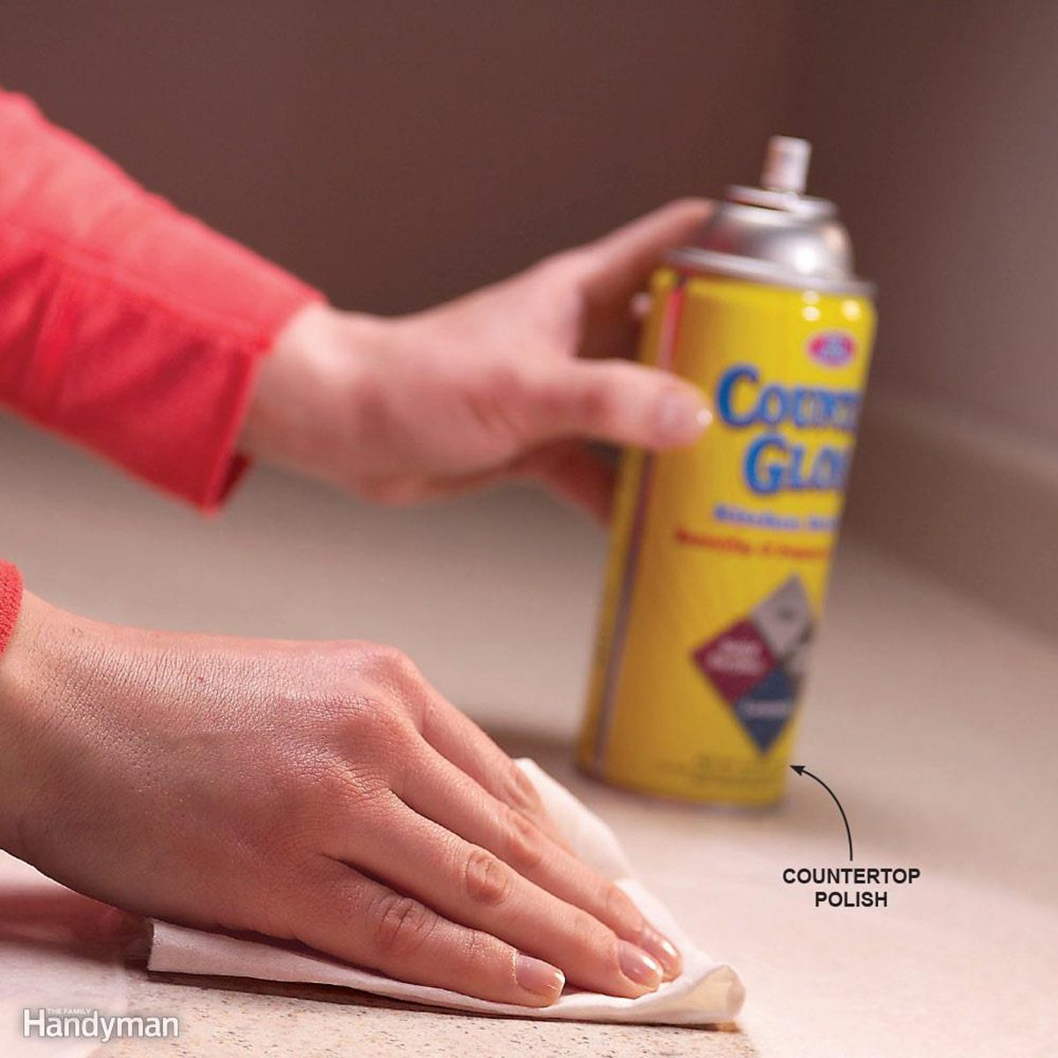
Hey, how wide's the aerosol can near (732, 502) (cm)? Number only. 6.8
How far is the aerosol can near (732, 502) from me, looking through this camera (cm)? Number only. 82.0
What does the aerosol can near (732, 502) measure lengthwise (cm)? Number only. 20.6
